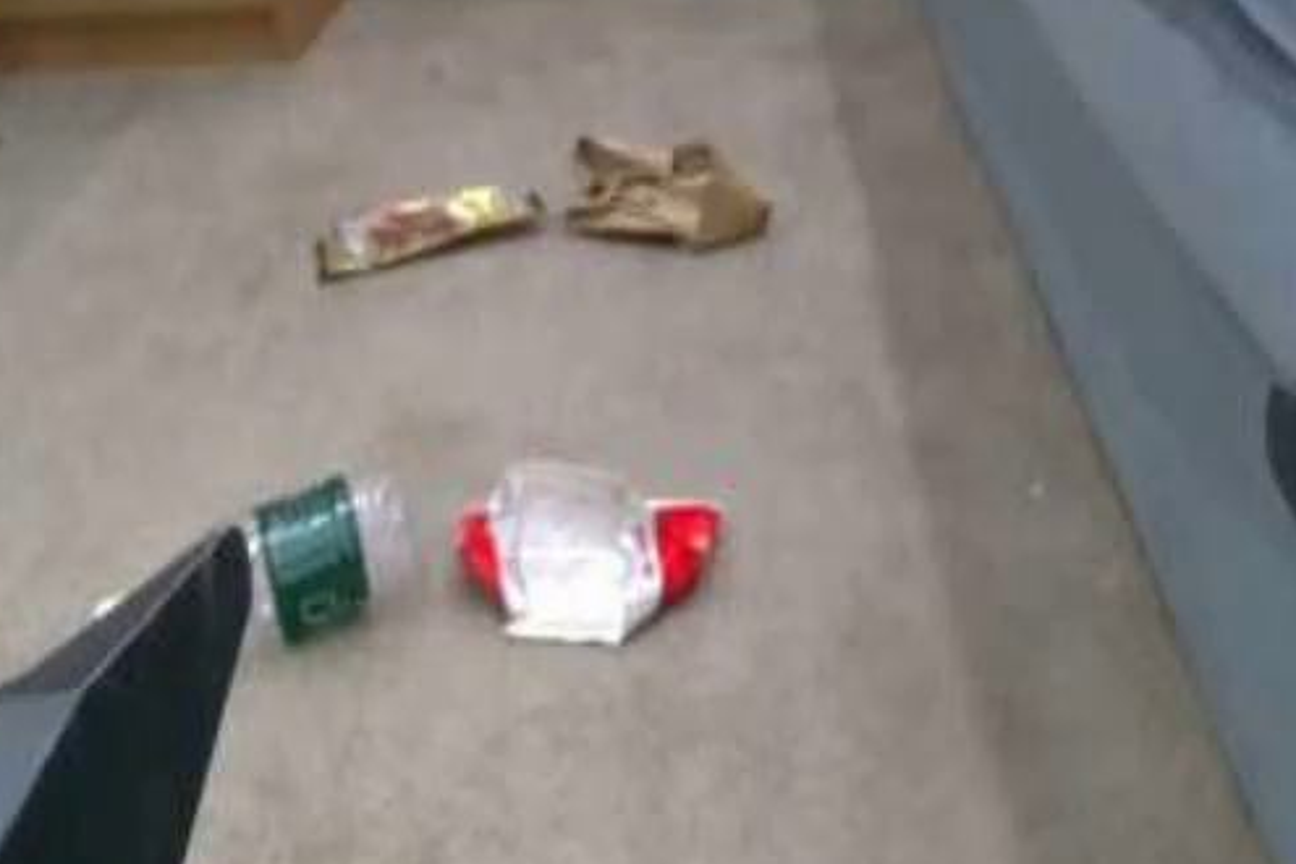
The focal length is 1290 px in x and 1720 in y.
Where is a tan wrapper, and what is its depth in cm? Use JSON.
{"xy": [661, 195], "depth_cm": 113.2}
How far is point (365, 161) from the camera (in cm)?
132.5
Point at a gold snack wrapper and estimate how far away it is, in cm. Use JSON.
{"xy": [414, 229], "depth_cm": 114.2}
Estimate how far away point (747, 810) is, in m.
0.62
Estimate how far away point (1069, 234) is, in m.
0.88
